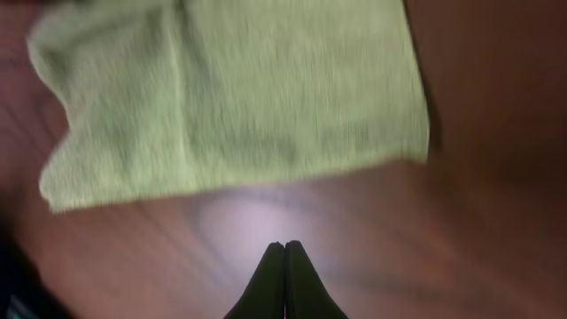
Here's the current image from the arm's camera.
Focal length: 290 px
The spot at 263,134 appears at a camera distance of 18 cm.
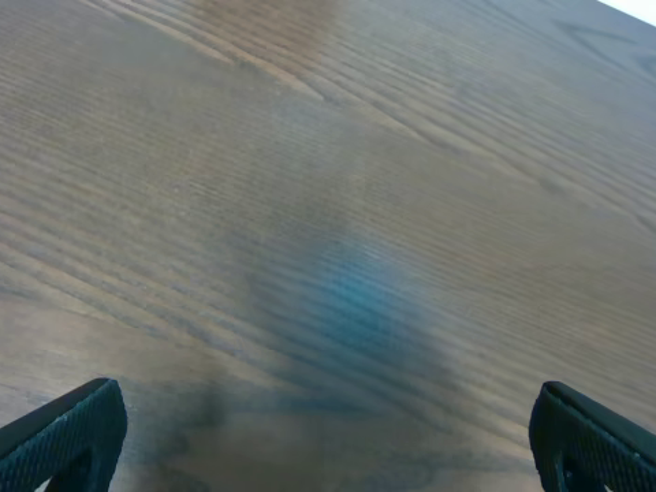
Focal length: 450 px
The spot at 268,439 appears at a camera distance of 18 cm.
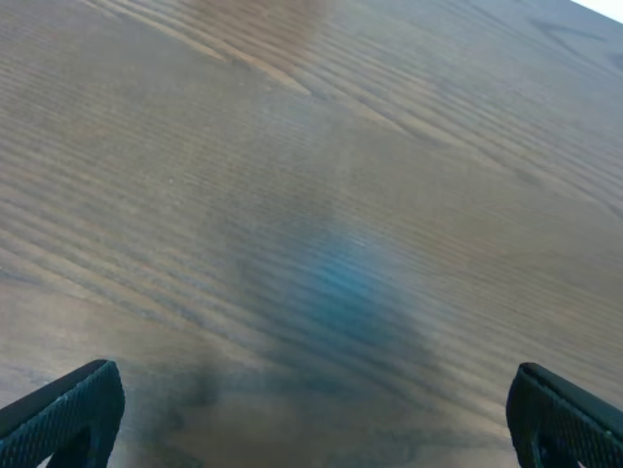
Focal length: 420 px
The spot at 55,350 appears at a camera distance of 17 cm.
